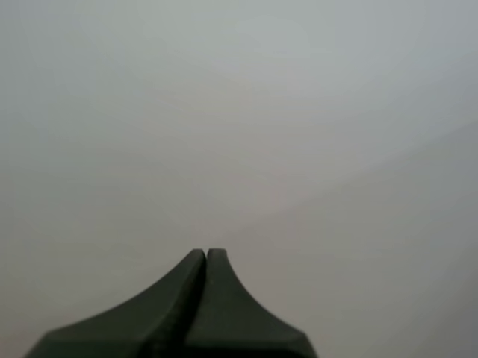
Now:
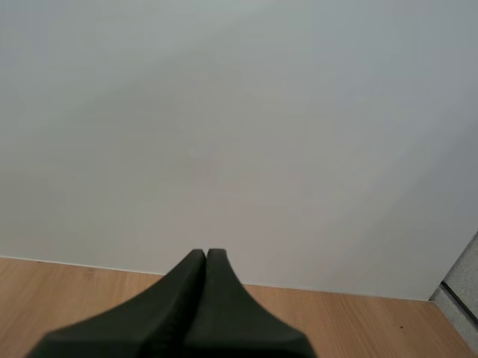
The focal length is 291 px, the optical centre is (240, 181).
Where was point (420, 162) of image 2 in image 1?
[413, 337]
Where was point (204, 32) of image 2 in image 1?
[216, 237]
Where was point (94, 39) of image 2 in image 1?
[131, 241]
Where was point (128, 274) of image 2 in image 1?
out of view
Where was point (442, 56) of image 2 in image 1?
[414, 251]
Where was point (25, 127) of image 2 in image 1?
[62, 304]
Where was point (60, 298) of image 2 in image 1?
out of view
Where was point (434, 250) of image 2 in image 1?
out of view
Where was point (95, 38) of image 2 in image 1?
[132, 241]
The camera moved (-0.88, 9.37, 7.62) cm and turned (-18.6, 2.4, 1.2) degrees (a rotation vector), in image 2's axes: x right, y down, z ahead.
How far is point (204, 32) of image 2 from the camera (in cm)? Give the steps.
Same point in image 1: (216, 237)
Lens distortion: small
With the camera's turn undone = (216, 237) rotated by (18.6, -2.4, -1.2) degrees = (204, 142)
Parallax in y = 142 − 32 = 110 px
Pixels from centre = 142 − 181 = -39 px
Depth = (focal length × move down − pixels from centre × move ahead) / parallax = (291 × 9.37 − (-39) × 7.62) / 110 = (2726.67 − (-297.18)) / 110 = 3023.85 / 110 = 27.5 cm
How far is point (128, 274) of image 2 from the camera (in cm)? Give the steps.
Same point in image 1: out of view, so can't triangulate
Estimated depth ≈ 40.1 cm
